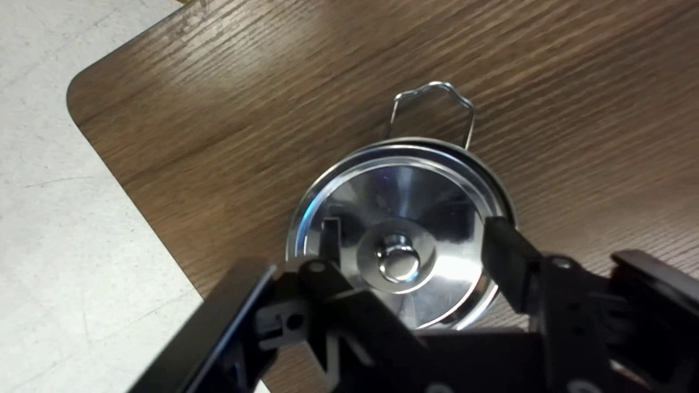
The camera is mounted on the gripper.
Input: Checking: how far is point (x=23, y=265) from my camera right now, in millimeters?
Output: 1023 mm
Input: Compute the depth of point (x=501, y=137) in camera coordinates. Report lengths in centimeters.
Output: 20.2 cm
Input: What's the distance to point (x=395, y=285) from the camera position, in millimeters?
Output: 194 mm
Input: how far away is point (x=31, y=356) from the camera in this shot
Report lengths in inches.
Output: 43.0 in
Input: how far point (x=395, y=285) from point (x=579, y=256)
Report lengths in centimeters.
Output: 10.7 cm
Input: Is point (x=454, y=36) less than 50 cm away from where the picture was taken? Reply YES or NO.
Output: YES
